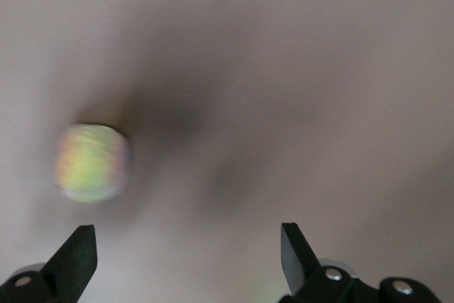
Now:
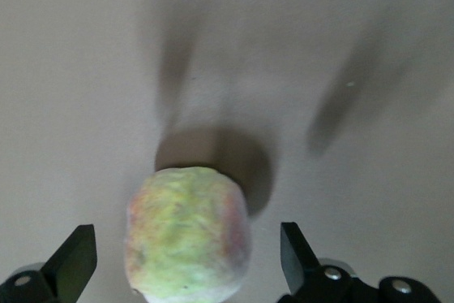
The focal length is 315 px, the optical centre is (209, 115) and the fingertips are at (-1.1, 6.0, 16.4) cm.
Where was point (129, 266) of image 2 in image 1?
[57, 172]
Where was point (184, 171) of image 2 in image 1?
[93, 131]
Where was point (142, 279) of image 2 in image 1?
[63, 180]
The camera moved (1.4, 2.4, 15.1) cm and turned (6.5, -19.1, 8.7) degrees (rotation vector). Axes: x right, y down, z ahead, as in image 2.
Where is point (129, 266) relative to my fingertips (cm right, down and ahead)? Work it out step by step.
In image 1: (57, 172)
Lens distortion: small
Corrected for the turn = (57, 172) rotated by (-6.5, 19.1, -8.7) degrees = (181, 217)
Parallax in x = 181 - 129 = 52 px
Pixels from centre = 181 - 209 = -28 px
Depth = (focal length × move right - pixels from centre × move ahead) / parallax = (315 × 1.4 - (-28) × 15.1) / 52 = (441 - (-422.8)) / 52 = 863.8 / 52 = 16.6 cm
Right of the camera = (x - centre x) × depth / focal length = (129 - 209) × 16.6 / 315 = -4.2 cm
Down from the camera = (y - centre y) × depth / focal length = (266 - 115) × 16.6 / 315 = 8.0 cm
From the fingertips = (right, down, depth) - fingertips = (-4.2, 8.0, 16.6) - (-1.1, 6.0, 16.4) = (-3.1, 2.0, 0.2) cm
Between the fingers? no
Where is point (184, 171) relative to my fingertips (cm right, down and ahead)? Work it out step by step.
In image 1: (93, 131)
Lens distortion: small
Corrected for the turn = (93, 131) rotated by (-6.5, 19.1, -8.7) degrees = (208, 174)
Parallax in x = 208 - 184 = 24 px
Pixels from centre = 208 - 209 = -1 px
Depth = (focal length × move right - pixels from centre × move ahead) / parallax = (315 × 1.4 - (-1) × 15.1) / 24 = (441 - (-15.1)) / 24 = 456.1 / 24 = 19.0 cm
Right of the camera = (x - centre x) × depth / focal length = (184 - 209) × 19.0 / 315 = -1.5 cm
Down from the camera = (y - centre y) × depth / focal length = (171 - 115) × 19.0 / 315 = 3.4 cm
From the fingertips = (right, down, depth) - fingertips = (-1.5, 3.4, 19.0) - (-1.1, 6.0, 16.4) = (-0.4, -2.6, 2.6) cm
Between the fingers? no
